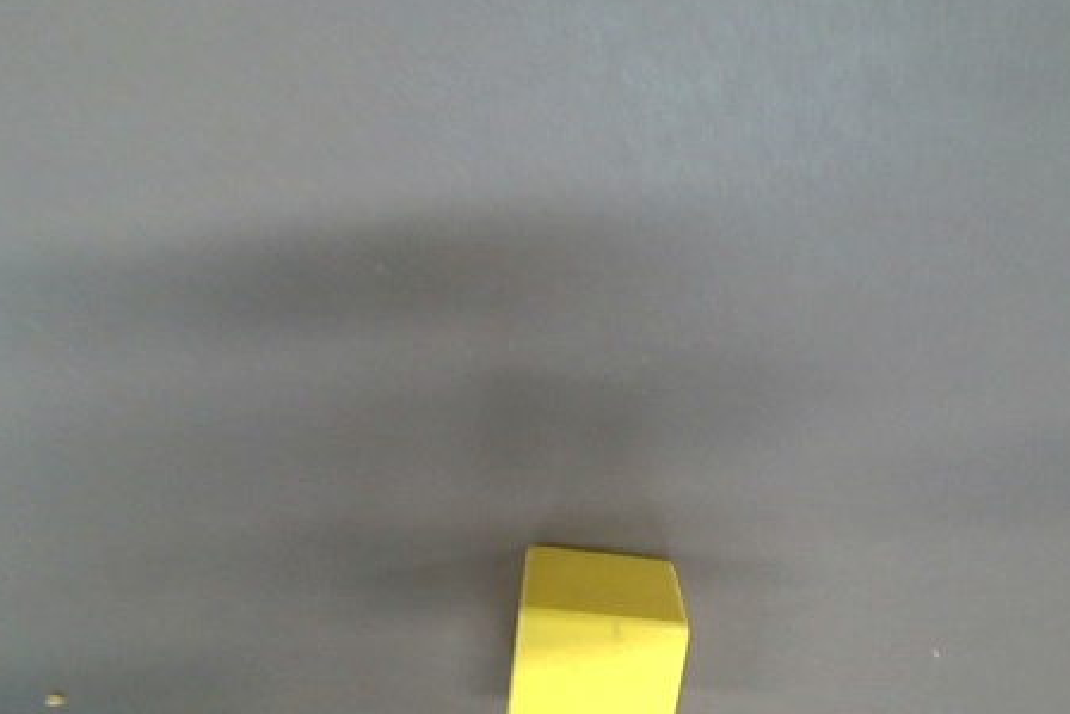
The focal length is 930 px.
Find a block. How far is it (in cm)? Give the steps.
Position in the image: (595, 653)
Edge pixels: (515, 647), (683, 665)
Span in pixels = √((683 − 515)² + (665 − 647)²) = 169 px
True span ≈ 4.9 cm
Depth = focal length × true span ÷ span in pixels = 930 × 4.9 ÷ 169 = 27.0 cm
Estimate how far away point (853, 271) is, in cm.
28.4
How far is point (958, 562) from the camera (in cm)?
31.1
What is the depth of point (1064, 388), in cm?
29.3
